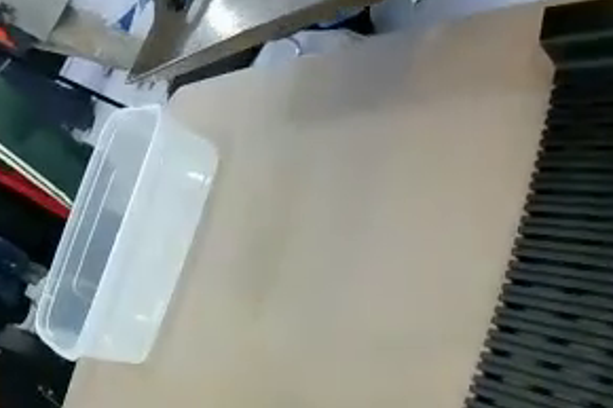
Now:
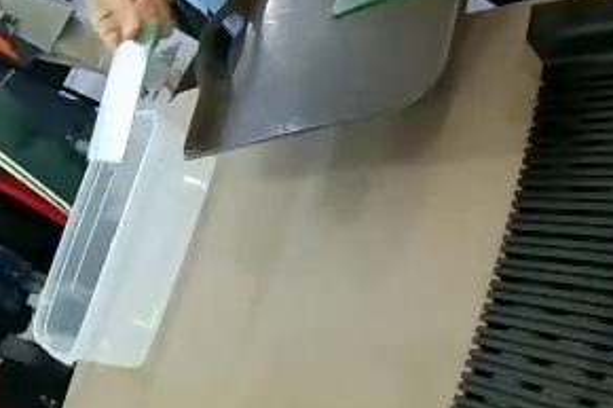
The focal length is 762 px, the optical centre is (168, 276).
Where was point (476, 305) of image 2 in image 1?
[488, 308]
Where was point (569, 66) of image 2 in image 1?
[582, 70]
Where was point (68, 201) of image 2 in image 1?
[68, 194]
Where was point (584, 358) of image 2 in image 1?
[595, 363]
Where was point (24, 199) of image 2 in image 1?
[23, 191]
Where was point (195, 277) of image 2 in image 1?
[199, 273]
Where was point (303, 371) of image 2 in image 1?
[310, 370]
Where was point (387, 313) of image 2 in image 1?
[396, 314]
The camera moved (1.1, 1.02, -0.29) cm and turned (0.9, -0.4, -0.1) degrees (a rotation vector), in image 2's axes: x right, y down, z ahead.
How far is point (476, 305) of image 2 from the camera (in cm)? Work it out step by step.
In image 1: (488, 308)
Lens distortion: too large to triangulate
Depth by eye ≈ 50.5 cm
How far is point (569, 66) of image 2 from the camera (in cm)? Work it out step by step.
In image 1: (582, 70)
Lens distortion: too large to triangulate
Depth by eye ≈ 45.7 cm
